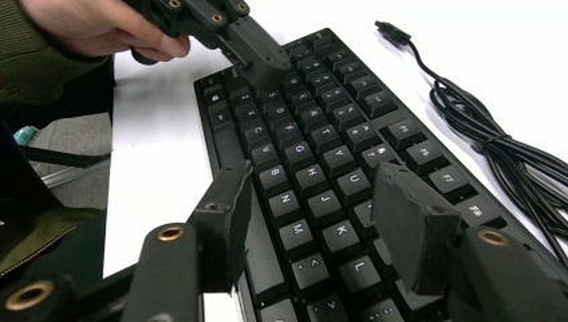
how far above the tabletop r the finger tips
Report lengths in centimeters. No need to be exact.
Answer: Approx. 6 cm.
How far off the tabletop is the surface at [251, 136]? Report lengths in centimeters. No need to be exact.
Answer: Approx. 2 cm.
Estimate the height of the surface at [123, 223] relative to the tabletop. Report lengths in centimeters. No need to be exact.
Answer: Approx. 0 cm.
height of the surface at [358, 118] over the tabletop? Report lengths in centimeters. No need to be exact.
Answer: Approx. 2 cm.
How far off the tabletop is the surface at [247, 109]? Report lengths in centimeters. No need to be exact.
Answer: Approx. 2 cm.
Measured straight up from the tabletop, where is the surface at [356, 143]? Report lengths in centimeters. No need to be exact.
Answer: Approx. 2 cm.
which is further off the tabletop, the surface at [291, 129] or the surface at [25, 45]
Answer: The surface at [25, 45].
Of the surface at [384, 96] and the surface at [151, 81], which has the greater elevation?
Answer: The surface at [384, 96].
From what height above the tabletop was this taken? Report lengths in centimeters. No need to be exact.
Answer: Approx. 15 cm.
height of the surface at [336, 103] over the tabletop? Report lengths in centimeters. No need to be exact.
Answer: Approx. 2 cm.
